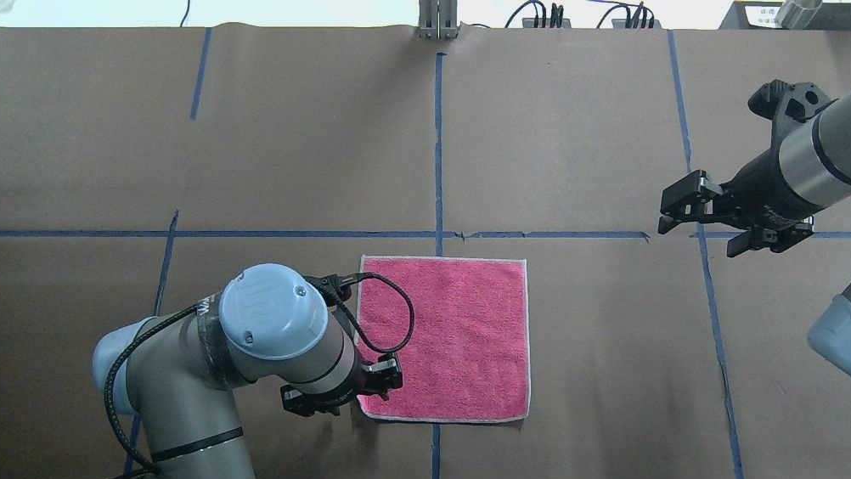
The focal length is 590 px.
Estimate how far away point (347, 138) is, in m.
0.957
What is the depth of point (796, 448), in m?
0.791
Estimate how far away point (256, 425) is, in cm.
79.3
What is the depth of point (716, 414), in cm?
80.2
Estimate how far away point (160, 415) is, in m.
0.482
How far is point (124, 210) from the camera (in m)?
0.903
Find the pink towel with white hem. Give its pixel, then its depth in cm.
(464, 357), 82.9 cm
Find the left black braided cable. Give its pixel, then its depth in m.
(126, 453), 0.781 m
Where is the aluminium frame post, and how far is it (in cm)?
(437, 18), 98.9 cm
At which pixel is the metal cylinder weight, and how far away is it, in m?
(793, 14), 1.079 m
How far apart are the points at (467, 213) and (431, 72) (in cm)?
27.7
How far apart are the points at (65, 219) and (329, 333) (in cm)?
62.4
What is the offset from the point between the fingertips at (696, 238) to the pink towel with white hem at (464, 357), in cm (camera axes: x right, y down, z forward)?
-27.1, 15.2, 12.4
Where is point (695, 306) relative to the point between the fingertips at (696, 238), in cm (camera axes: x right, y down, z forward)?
6.2, 8.1, 15.4
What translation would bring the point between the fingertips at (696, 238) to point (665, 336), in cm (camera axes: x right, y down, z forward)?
1.5, 12.4, 14.2
